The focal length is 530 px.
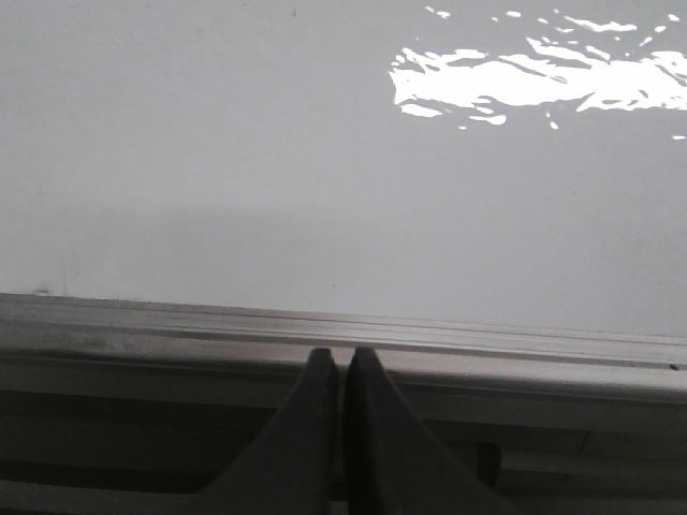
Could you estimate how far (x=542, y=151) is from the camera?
192 mm

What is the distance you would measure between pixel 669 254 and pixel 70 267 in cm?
20.9

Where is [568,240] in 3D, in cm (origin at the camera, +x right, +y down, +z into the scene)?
(7.8, 0.2, 18.6)

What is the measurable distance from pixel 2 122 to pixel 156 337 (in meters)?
0.100

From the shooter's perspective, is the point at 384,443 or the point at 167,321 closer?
the point at 384,443

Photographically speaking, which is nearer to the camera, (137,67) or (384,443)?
(384,443)

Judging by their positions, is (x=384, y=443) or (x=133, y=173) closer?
(x=384, y=443)

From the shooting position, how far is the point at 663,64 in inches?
7.68

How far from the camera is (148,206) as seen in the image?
19.2cm

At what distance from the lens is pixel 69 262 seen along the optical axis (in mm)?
190

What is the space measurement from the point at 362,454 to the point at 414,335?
10.1 cm

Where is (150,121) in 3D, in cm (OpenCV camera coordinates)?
(-7.1, -4.2, 19.7)

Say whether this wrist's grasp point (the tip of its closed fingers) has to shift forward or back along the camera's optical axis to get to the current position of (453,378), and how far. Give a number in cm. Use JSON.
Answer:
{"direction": "forward", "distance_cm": 6.1}

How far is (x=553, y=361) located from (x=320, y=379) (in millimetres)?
114

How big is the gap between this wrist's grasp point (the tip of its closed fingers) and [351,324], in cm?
6.8

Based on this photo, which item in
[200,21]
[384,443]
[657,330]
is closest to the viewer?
[384,443]

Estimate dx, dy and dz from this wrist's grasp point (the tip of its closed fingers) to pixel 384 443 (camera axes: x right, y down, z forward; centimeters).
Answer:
(0.6, -0.3, -4.0)

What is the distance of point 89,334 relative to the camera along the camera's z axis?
0.594ft

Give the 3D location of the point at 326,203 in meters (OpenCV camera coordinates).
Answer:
(-0.006, -0.012, 0.191)

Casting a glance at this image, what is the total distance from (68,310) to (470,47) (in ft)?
0.565

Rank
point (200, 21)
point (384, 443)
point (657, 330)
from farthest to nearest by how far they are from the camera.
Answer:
point (200, 21)
point (657, 330)
point (384, 443)

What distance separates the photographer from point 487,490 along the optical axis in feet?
0.218

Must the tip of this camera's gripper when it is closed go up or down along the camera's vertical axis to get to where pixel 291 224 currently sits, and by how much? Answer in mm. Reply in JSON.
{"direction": "up", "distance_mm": 37}

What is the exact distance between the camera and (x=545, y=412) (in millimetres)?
175

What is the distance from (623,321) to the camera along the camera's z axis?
18.1 cm

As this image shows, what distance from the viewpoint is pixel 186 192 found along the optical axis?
0.193 metres

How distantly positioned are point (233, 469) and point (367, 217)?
0.128 m
